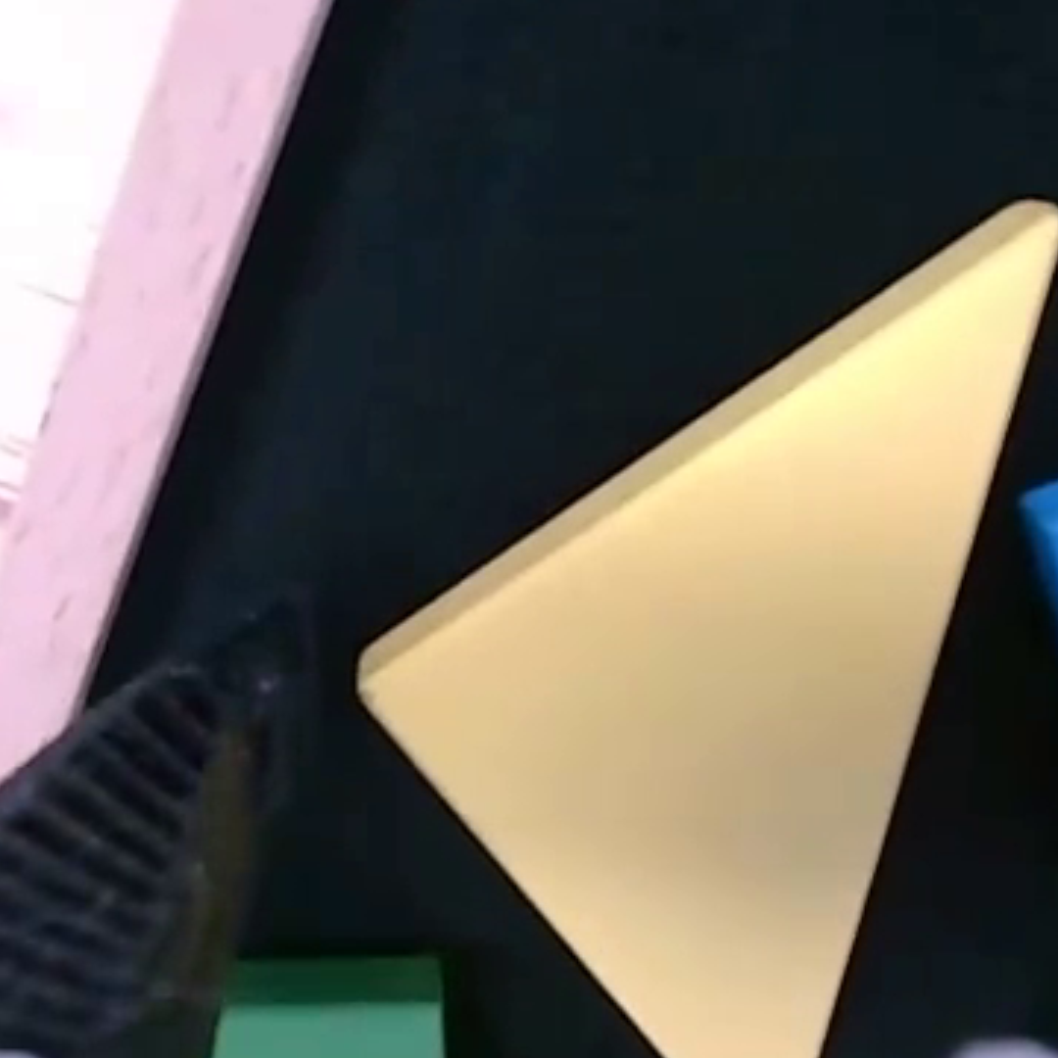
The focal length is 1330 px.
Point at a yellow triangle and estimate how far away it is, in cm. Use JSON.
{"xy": [739, 665], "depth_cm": 11.9}
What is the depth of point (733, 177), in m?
0.110
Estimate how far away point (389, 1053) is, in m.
0.132
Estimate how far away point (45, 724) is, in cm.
11.9
